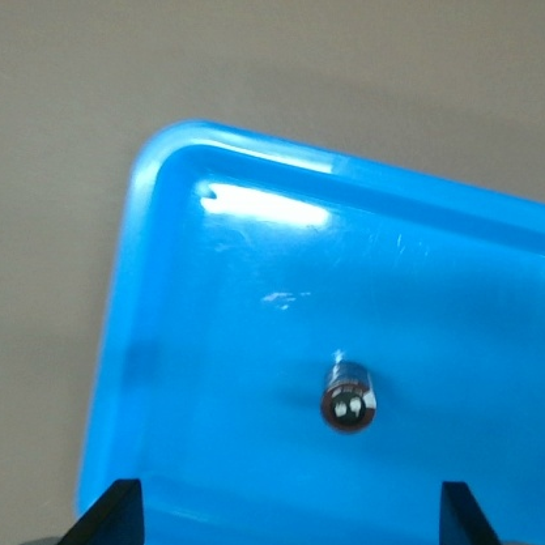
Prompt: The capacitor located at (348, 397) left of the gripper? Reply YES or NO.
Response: NO

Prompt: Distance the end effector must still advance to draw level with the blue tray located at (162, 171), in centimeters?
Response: The approach-axis offset between the TCP and the blue tray located at (162, 171) is 11.8 cm.

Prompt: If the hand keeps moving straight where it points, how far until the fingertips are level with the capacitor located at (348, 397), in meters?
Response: Along the tool axis, the capacitor located at (348, 397) sits beyond the tool tip by 0.108 m.

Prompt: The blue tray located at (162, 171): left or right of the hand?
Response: From the hand's current position, the blue tray located at (162, 171) is to the left.

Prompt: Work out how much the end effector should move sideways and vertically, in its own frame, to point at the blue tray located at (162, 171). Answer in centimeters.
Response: The in-plane displacement from the gripper axis to the blue tray located at (162, 171) amounts to 7.6 cm left and 13.1 cm up.

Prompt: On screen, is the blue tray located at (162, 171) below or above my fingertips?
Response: The blue tray located at (162, 171) appears above the fingertips in the picture.

